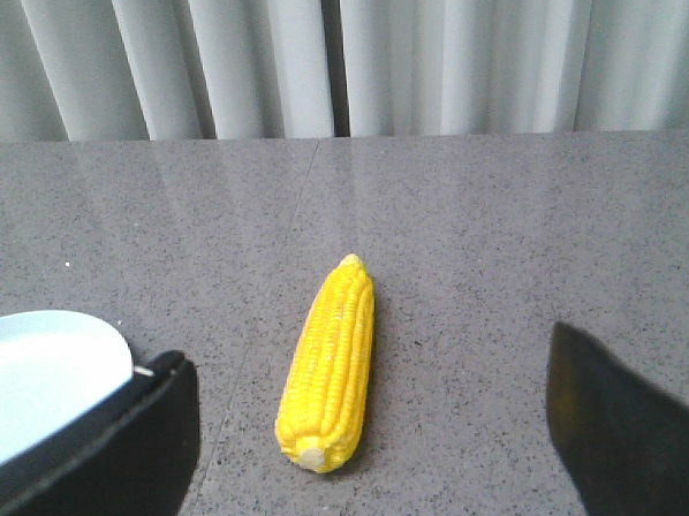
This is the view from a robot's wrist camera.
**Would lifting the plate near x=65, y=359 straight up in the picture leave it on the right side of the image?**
No

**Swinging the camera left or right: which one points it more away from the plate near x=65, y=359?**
Right

